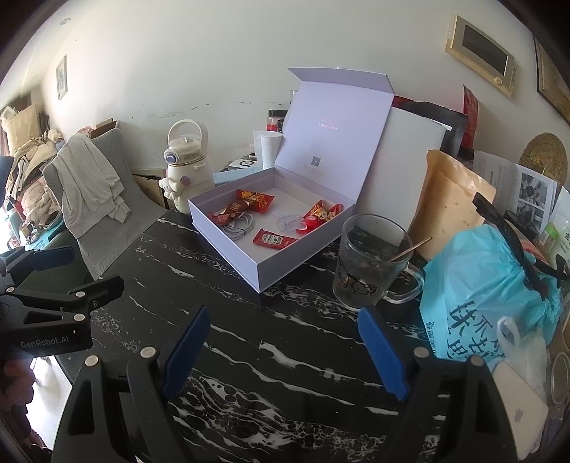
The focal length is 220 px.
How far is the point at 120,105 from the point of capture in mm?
702

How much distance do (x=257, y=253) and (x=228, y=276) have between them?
0.063 m

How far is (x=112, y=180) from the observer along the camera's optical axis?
71.5cm

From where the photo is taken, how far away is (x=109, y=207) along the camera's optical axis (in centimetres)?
71.9

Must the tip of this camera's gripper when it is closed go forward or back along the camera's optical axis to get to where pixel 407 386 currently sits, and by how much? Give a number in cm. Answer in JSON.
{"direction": "back", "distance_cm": 7.3}

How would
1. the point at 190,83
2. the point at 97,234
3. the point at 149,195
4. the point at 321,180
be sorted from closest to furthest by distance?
the point at 321,180, the point at 190,83, the point at 97,234, the point at 149,195

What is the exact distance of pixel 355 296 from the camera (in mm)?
254

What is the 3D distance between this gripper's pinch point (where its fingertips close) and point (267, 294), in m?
0.177

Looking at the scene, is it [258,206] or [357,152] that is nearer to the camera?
[357,152]

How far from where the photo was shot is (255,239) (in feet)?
1.214

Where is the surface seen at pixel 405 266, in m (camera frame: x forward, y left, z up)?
(0.213, -0.133, -0.021)

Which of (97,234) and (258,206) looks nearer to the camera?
(258,206)

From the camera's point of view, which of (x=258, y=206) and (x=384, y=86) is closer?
(x=384, y=86)

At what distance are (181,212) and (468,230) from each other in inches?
19.77

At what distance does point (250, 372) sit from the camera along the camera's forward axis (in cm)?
21.9

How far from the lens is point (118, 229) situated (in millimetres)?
757

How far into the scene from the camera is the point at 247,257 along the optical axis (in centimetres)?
27.6

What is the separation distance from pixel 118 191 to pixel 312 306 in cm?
96.1

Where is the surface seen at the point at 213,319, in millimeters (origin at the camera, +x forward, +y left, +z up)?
(268, 93, -96)

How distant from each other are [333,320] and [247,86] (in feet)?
2.230

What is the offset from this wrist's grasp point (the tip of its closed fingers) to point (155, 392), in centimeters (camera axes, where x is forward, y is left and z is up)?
(-8.1, 4.1, -0.9)

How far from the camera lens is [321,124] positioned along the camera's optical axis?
0.384 m

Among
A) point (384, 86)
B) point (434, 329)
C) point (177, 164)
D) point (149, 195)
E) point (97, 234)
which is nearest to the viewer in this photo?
point (434, 329)

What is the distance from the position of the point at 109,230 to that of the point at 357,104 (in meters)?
0.991

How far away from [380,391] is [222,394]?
7.08 inches

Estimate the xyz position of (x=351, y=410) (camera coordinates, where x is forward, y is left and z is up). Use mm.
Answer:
(183, -75, -180)

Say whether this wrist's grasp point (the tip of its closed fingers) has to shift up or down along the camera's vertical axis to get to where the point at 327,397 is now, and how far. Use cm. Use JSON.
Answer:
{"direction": "down", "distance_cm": 12.9}
